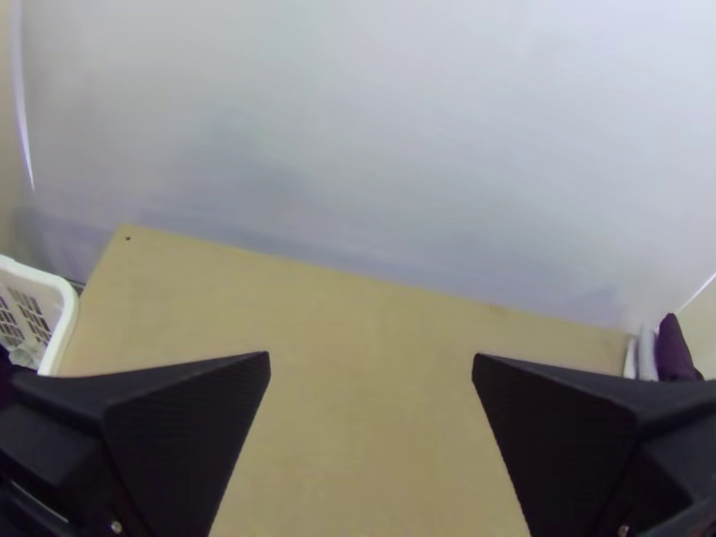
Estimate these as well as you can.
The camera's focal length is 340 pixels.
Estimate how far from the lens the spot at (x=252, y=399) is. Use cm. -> Roughly 9.3 cm.
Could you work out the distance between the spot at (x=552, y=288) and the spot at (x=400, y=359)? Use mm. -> Roughly 493 mm.
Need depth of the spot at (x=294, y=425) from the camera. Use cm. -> Roughly 32.0 cm.
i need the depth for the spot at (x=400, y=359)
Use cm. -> Roughly 41.5 cm.
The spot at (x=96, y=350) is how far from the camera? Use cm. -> Roughly 28.9 cm.
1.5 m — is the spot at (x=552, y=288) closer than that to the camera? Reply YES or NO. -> YES.
